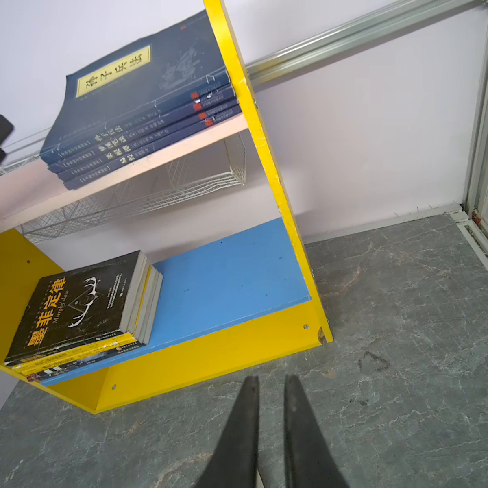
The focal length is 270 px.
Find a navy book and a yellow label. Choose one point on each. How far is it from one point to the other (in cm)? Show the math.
Navy book: at (223, 116), depth ≈ 25.0 cm
Yellow label: at (115, 70), depth ≈ 28.9 cm
Difference in the image plane ≈ 13.6 cm
Depth difference = 28.9 - 25.0 = 3.9 cm
Total distance = sqrt(difference in the image plane^2 + depth difference^2) = sqrt(13.6^2 + 3.9^2) = 14.1 cm
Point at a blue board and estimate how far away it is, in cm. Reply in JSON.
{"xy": [234, 280], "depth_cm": 48.8}
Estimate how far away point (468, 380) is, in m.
0.399
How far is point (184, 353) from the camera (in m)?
0.578
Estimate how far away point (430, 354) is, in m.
0.439
